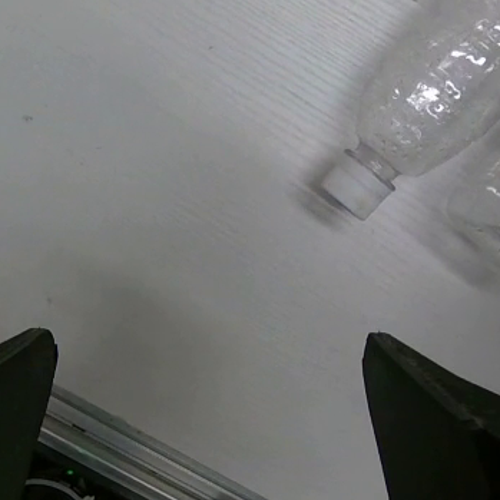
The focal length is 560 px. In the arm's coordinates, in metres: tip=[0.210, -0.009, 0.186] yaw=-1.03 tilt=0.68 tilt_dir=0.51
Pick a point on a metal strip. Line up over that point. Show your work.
Metal strip: at (161, 474)
Where the gripper would land: (210, 246)
Gap right in the image ≈ -0.033 m
Gap up in the image ≈ -0.150 m
Image right, in the arm's axes = (cos(yaw), sin(yaw)) = (cos(-1.03), sin(-1.03)) = (0.515, -0.857)
Image up, in the arm's axes = (-sin(yaw), cos(yaw)) = (0.857, 0.515)
Move = gap right × image right + gap up × image up = -0.033 × (0.515, -0.857) + (-0.150) × (0.857, 0.515) = (-0.146, -0.049) m
Target = tip + move = (0.210, -0.009) + (-0.146, -0.049) = (0.064, -0.058) m
Length of the move = √((-0.146)² + (-0.049)²) = 0.154 m
Already lined up (within 0.02 m)? 0.154 ≥ 0.02, so no
